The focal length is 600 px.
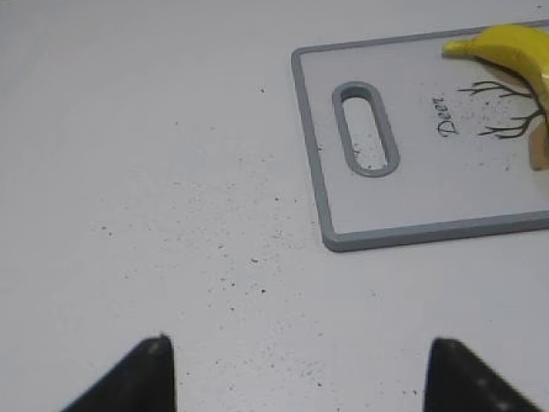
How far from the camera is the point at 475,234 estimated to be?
41.1cm

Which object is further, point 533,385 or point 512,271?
point 512,271

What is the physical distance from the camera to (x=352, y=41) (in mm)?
564

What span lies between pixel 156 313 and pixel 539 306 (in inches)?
9.51

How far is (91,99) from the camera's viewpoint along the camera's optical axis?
53.5cm

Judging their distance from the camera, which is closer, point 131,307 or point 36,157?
point 131,307

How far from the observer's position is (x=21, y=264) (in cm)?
42.3

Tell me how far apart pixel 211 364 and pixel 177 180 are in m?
0.157

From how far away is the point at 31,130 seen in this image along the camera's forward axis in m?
0.514

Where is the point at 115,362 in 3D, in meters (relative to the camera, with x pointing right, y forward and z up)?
(-0.027, 0.104, -0.027)

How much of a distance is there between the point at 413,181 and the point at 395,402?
0.543ft

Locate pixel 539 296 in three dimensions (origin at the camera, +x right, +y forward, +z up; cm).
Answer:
(16.7, 37.8, -5.7)

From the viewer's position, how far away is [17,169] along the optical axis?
1.589ft

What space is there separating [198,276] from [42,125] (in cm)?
21.4

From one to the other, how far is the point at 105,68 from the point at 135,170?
14.0 centimetres

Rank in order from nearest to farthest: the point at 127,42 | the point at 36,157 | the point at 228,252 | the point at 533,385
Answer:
the point at 533,385 < the point at 228,252 < the point at 36,157 < the point at 127,42

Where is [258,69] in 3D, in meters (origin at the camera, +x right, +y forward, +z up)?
(-0.014, 0.547, 0.122)

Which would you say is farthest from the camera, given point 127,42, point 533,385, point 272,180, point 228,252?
point 127,42

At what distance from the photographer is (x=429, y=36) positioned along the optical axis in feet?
1.800

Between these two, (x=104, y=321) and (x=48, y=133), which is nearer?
(x=104, y=321)

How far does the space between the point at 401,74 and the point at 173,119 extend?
0.197 m

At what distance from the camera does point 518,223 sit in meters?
0.410

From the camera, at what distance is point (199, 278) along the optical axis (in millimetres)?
405
